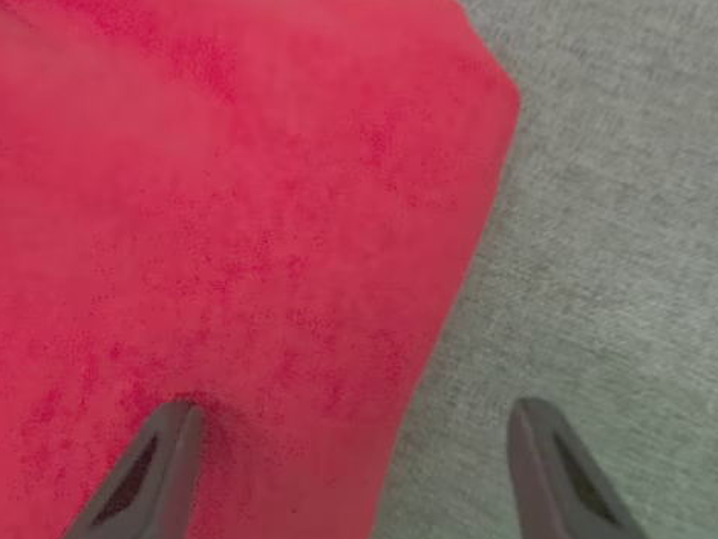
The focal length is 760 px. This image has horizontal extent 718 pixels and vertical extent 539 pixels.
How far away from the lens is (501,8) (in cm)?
15.1

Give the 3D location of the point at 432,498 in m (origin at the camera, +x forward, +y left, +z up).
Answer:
(0.135, -0.013, -0.041)

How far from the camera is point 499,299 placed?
0.458 feet

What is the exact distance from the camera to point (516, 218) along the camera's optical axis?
14.2 centimetres

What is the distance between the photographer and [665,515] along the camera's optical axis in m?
0.131

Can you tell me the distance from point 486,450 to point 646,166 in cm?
6.1

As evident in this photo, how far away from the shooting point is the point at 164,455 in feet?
0.296

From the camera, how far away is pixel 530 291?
0.140 metres

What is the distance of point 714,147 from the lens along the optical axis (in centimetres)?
14.3

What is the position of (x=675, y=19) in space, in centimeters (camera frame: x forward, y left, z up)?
(14.9, -6.1, 4.8)

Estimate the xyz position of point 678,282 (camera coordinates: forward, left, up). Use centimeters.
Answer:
(13.8, -5.8, -0.2)

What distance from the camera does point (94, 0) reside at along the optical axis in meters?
0.127

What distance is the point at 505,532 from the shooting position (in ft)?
0.436
